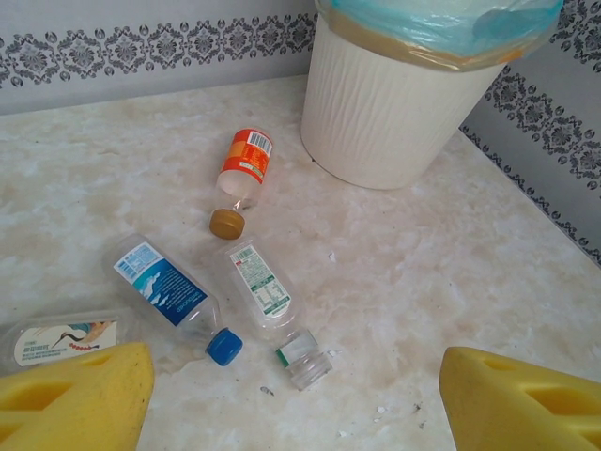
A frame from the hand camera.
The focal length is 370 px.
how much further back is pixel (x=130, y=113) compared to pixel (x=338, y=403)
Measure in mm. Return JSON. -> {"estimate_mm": 196}
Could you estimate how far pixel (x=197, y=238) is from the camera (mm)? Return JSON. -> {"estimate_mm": 457}
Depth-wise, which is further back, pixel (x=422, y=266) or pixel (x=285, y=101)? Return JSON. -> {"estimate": "pixel (x=285, y=101)"}
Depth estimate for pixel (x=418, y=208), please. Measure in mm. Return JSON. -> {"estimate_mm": 552}
